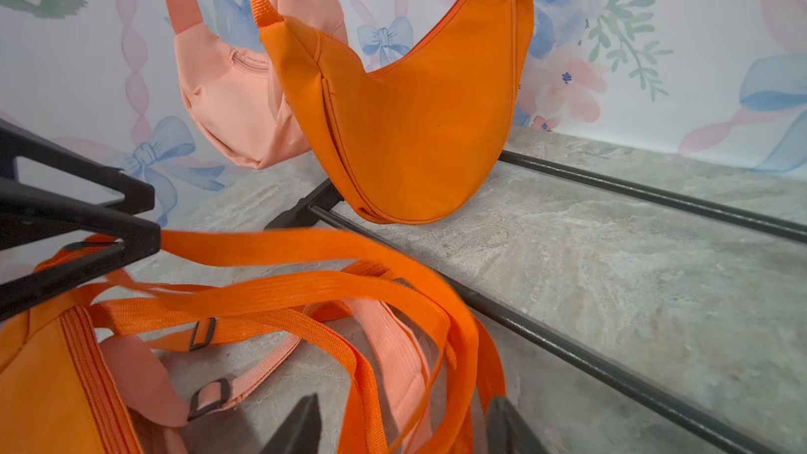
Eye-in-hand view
To reach the orange crescent bag at (405, 128), how far do I go left or right, up or down, forward or back? A rough figure will do. Write numbers in words. Answer: left one centimetre, up three centimetres, forward twenty-five centimetres
